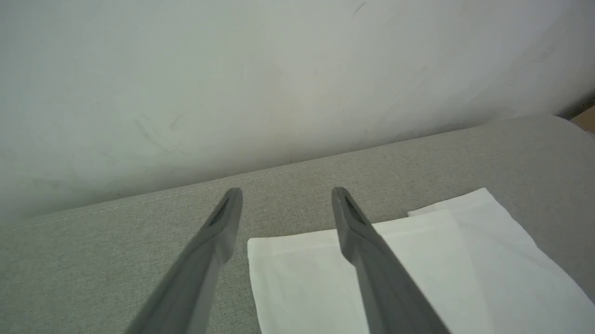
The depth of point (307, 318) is 191 mm.
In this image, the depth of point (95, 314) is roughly 173 mm.
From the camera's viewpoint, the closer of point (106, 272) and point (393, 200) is point (106, 272).
